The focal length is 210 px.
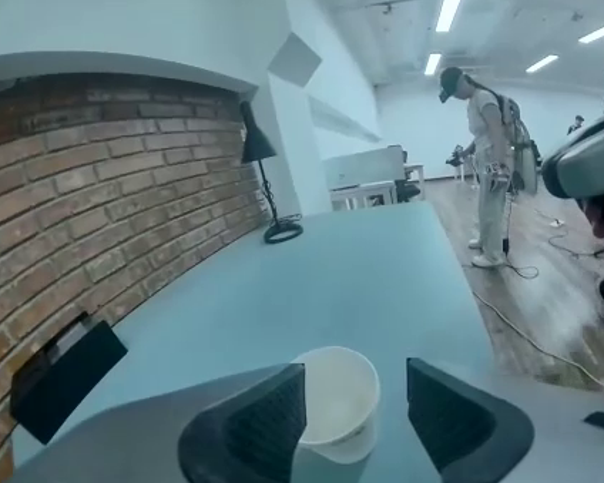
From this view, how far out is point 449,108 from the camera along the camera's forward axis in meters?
3.967

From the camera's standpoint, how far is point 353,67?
9.258 feet

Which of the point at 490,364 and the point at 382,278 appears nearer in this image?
the point at 490,364

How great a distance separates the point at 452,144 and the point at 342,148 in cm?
380.9

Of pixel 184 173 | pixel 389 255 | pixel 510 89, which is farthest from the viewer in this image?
pixel 510 89

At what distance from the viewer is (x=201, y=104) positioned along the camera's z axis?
0.807 metres

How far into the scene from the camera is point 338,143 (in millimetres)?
2330

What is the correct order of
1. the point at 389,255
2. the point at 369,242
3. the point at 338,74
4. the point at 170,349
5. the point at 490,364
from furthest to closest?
the point at 338,74
the point at 369,242
the point at 389,255
the point at 170,349
the point at 490,364

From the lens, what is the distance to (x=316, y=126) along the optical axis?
184.2cm

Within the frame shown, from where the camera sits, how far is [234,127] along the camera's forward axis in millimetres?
979

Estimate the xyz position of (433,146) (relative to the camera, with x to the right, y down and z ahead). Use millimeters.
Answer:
(3095, -2426, 4396)

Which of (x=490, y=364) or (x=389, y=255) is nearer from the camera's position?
(x=490, y=364)

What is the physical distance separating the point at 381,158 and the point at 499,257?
1.223m

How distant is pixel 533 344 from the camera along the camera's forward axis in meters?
0.605

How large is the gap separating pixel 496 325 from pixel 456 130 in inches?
207.74

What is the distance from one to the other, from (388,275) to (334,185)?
140.0 centimetres

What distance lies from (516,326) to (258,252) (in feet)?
4.377

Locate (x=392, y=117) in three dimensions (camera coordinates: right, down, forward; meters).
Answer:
(2.055, -3.082, 4.554)

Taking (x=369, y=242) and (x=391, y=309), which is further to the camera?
(x=369, y=242)

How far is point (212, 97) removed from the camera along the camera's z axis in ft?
2.801

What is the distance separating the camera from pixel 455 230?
6.637 feet

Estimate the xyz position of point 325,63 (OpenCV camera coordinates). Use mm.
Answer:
(137, -1713, 1759)

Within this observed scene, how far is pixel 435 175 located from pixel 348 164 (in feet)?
14.417
